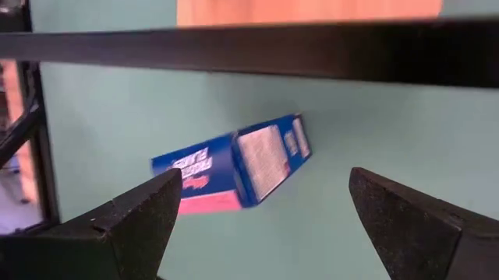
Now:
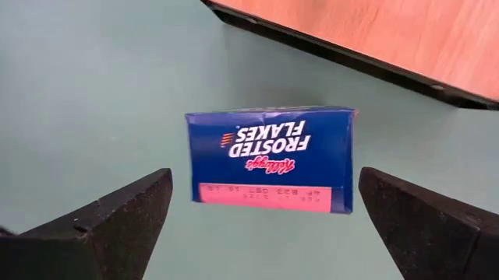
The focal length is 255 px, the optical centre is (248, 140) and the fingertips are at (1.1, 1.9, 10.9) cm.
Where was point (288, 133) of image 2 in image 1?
[199, 158]
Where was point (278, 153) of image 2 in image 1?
[197, 173]
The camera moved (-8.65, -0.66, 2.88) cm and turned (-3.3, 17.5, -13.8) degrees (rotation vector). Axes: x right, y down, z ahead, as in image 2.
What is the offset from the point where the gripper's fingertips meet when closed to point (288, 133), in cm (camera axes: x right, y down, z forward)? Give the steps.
In image 1: (199, 158)
Lens distortion: small
Corrected for the turn = (199, 158) rotated by (3.3, -17.5, 13.8) degrees = (110, 121)
Parallax in x = 110 − 288 = -178 px
Pixels from centre = 110 − 248 = -138 px
Depth = (focal length × move right − pixels from centre × move ahead) ÷ parallax = (255 × (-8.65) − (-138) × 2.88) ÷ (-178) = (-2205.75 − (-397.44)) ÷ (-178) = -1808.31 ÷ (-178) = 10.2 cm
Right of the camera = (x − centre x) × depth ÷ focal length = (288 − 248) × 10.2 ÷ 255 = 1.6 cm
Down from the camera = (y − centre y) × depth ÷ focal length = (133 − 140) × 10.2 ÷ 255 = -0.3 cm
From the fingertips = (right, down, depth) − fingertips = (1.6, -0.3, 10.2) − (1.1, 1.9, 10.9) = (0.5, -2.2, -0.7) cm
Between the fingers? no
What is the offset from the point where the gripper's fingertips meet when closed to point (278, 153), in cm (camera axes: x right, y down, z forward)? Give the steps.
In image 1: (197, 173)
Lens distortion: small
Corrected for the turn = (197, 173) rotated by (3.3, -17.5, 13.8) degrees = (103, 137)
Parallax in x = 103 − 278 = -175 px
Pixels from centre = 103 − 248 = -145 px
Depth = (focal length × move right − pixels from centre × move ahead) ÷ parallax = (255 × (-8.65) − (-145) × 2.88) ÷ (-175) = (-2205.75 − (-417.6)) ÷ (-175) = -1788.15 ÷ (-175) = 10.2 cm
Right of the camera = (x − centre x) × depth ÷ focal length = (278 − 248) × 10.2 ÷ 255 = 1.2 cm
Down from the camera = (y − centre y) × depth ÷ focal length = (153 − 140) × 10.2 ÷ 255 = 0.5 cm
From the fingertips = (right, down, depth) − fingertips = (1.2, 0.5, 10.2) − (1.1, 1.9, 10.9) = (0.1, -1.4, -0.7) cm
Between the fingers? maybe
